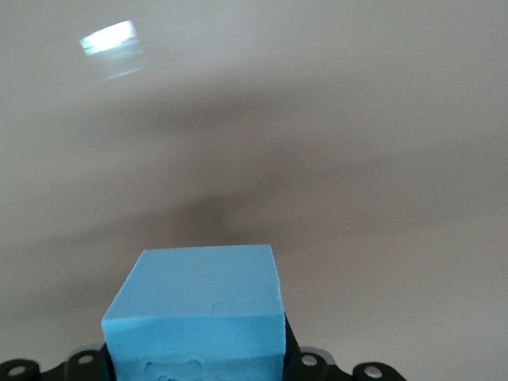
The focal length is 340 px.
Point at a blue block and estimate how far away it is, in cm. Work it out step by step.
Position in the image: (193, 324)
Edge pixels: (102, 324), (284, 324)
Size in pixels = 284 - 102 = 182 px
True size ≈ 6.1 cm
Distance = focal length * true size / size in pixels = 340 * 6.1 / 182 = 11.4 cm
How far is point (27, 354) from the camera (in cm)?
31.5
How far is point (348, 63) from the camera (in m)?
0.23
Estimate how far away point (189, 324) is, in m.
0.11
